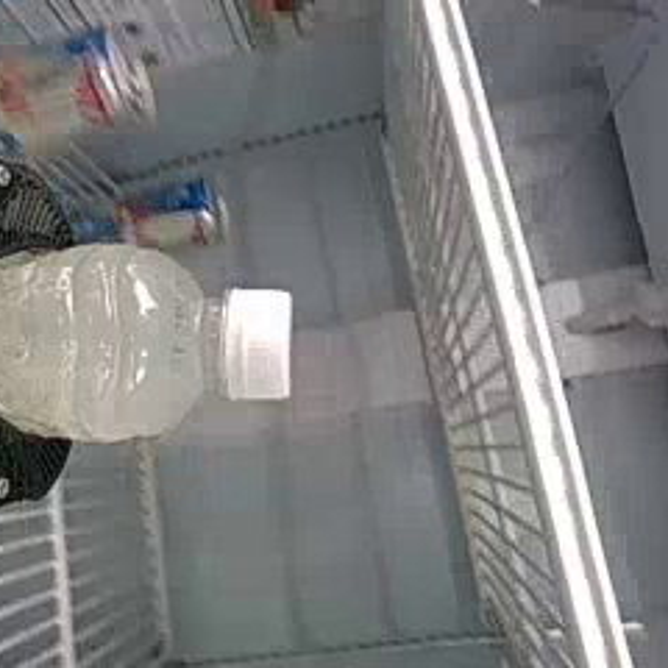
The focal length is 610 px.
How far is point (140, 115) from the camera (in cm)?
31.6
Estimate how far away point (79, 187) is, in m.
0.561
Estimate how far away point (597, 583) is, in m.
0.185
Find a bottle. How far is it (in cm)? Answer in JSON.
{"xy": [76, 340], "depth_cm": 14.3}
